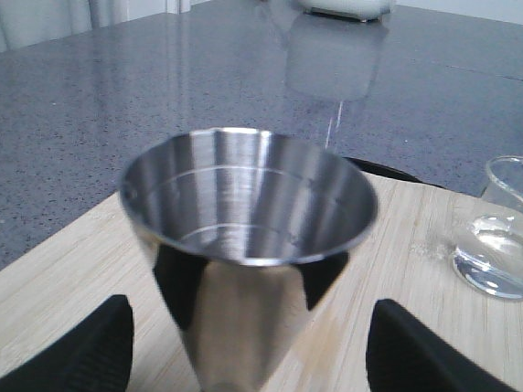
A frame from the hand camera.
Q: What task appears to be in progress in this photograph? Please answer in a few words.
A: Possibly grasping or placing the metal vessel
Q: Shift needed to aim at the jigger at (244, 210), excluding any forward motion (mm)? Roughly is fine.
A: Adjust 2 mm left and 33 mm up.
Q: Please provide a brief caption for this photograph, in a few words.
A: Shiny metal vessel between dark gripper fingers
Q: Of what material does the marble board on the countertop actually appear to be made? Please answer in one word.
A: Wood
